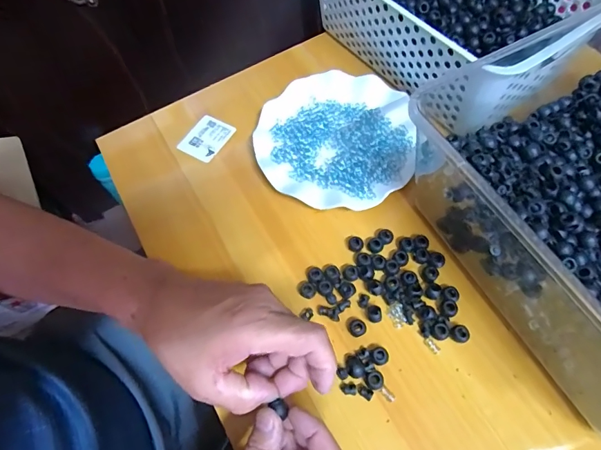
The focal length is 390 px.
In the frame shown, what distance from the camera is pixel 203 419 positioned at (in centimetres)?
40.8

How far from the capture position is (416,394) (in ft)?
1.090

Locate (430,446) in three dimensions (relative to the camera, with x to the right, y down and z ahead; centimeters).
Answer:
(10.4, 17.9, 31.7)

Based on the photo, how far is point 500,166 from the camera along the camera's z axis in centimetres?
34.4

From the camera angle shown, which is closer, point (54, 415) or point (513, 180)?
point (54, 415)

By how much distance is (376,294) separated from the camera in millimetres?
369

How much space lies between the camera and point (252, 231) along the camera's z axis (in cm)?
43.0

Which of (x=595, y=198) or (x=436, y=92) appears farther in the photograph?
(x=436, y=92)

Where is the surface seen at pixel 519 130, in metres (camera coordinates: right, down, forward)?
(0.212, -0.092, 0.381)

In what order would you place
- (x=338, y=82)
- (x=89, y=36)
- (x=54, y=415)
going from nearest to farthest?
(x=54, y=415)
(x=338, y=82)
(x=89, y=36)

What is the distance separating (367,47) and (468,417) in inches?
16.13

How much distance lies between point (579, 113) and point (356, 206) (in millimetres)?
243

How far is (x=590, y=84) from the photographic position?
38.6 cm

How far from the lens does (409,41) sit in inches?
16.08

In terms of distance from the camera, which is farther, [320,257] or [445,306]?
[320,257]

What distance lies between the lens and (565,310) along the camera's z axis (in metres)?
0.326

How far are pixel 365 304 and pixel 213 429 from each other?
205mm

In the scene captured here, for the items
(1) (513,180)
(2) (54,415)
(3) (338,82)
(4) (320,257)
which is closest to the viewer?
(2) (54,415)

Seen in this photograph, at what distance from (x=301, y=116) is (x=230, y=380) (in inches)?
12.32

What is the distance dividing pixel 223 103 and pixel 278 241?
0.227m

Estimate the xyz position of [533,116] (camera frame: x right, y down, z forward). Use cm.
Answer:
(23.3, -10.9, 39.4)

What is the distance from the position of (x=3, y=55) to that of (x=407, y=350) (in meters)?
0.748

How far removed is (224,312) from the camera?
0.833 feet
